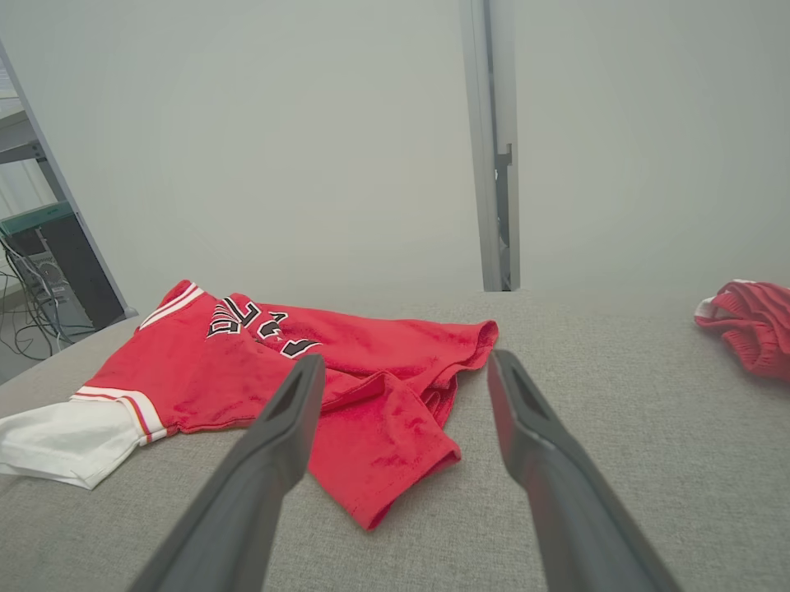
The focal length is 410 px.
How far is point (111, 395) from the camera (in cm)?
34.1
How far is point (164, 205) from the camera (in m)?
0.89
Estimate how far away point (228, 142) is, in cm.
77.8
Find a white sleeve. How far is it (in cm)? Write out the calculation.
Location: (62, 442)
Edges: (49, 478), (63, 403)
Size in pixels = √((63 − 49)² + (478 − 403)²) = 76 px
Real size ≈ 6.1 cm
Distance = focal length × real size ÷ size in pixels = 410 × 6.1 ÷ 76 = 32.9 cm
